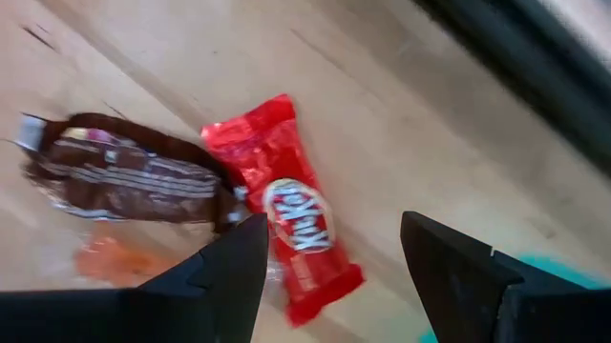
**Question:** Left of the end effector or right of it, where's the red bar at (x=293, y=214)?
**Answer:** left

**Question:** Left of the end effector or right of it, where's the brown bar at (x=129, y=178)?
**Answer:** left

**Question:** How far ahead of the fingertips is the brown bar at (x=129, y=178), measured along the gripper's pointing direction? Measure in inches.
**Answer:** 0.3

